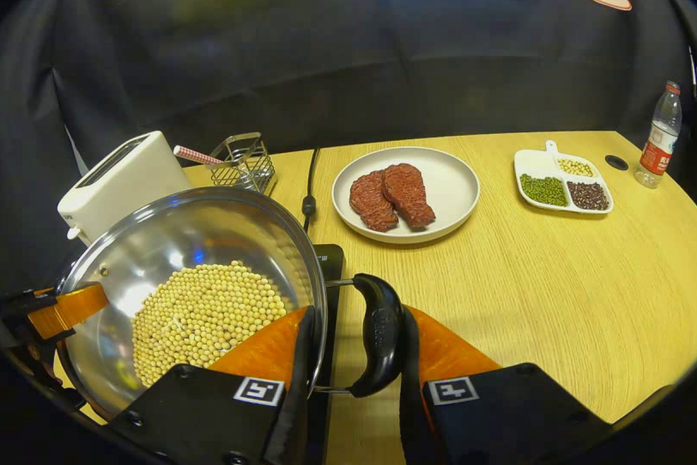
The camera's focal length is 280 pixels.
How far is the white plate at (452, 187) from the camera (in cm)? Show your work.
True span ≈ 20.5 cm
Edges: (332, 195), (479, 195)
Span in the image = 479 - 332 = 147 px
Depth = focal length · true span / span in the image = 280 · 20.5 / 147 = 39.0 cm
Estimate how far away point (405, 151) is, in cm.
45.6
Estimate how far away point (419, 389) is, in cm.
6.7
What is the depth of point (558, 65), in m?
0.417
